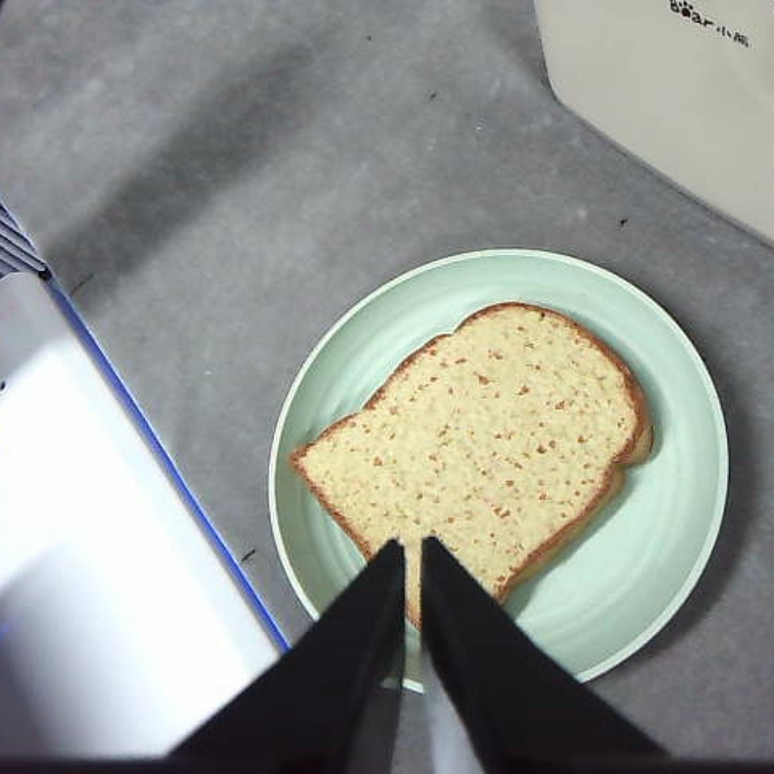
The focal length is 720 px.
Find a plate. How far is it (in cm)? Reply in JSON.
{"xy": [620, 581], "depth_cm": 29.9}
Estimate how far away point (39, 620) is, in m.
0.382
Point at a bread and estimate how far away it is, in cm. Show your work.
Pixel: (499, 436)
Endpoints: (364, 554), (610, 350)
Size in the image = √((610 - 364)² + (554 - 350)²) = 320 px
Physical size ≈ 14.0 cm
Distance = focal length · physical size / size in the image = 720 · 14.0 / 320 = 31.5 cm
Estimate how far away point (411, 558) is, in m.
0.310
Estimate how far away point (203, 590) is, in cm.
35.9
